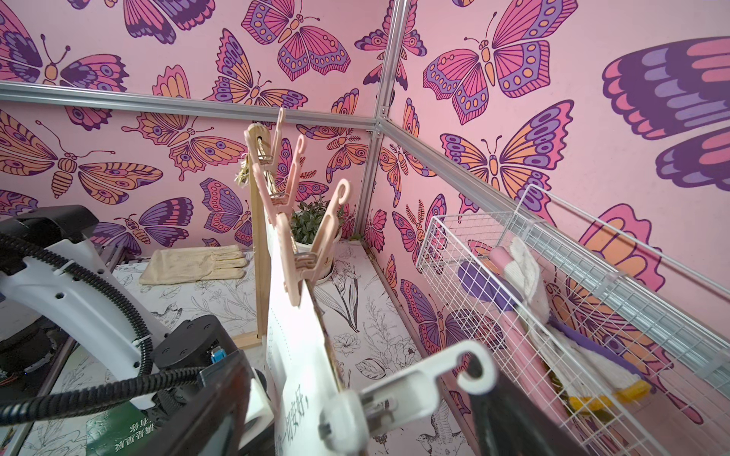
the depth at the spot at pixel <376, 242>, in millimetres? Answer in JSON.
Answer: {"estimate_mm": 899}
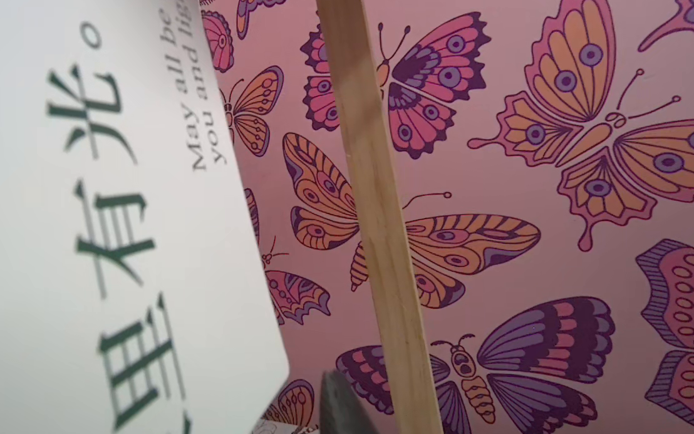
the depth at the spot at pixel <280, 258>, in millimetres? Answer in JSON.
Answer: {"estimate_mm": 637}
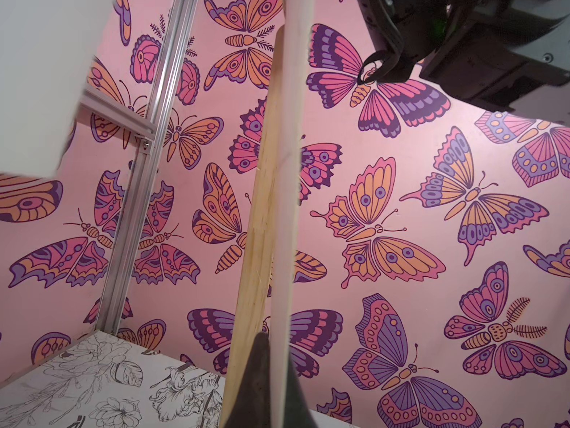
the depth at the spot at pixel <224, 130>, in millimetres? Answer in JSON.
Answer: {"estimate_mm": 524}
